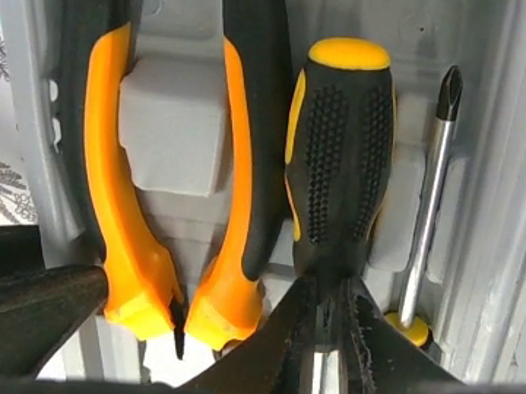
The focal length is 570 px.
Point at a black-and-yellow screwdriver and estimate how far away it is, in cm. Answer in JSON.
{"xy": [341, 129], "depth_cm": 11.8}
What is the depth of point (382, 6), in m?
0.134
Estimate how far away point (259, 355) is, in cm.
9.0
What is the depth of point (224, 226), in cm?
17.0
